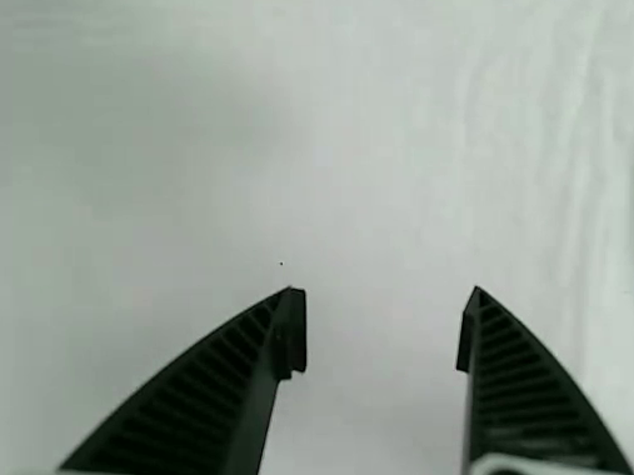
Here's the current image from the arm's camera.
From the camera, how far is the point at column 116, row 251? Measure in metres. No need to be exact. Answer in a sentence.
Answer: The z-distance from the camera to the point at column 116, row 251 is 0.24 m.
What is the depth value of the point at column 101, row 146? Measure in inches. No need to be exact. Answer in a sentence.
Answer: The point at column 101, row 146 has a depth from the camera of 9 in.
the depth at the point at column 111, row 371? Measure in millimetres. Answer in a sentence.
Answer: The depth of the point at column 111, row 371 is 260 mm.
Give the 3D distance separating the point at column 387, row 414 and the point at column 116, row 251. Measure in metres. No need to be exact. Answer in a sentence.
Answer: The real-world distance between the point at column 387, row 414 and the point at column 116, row 251 is approximately 0.13 m.
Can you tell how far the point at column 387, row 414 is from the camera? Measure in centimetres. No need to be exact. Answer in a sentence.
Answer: The point at column 387, row 414 lies at roughly 23 cm from the camera.
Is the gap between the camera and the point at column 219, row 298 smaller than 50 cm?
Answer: Yes
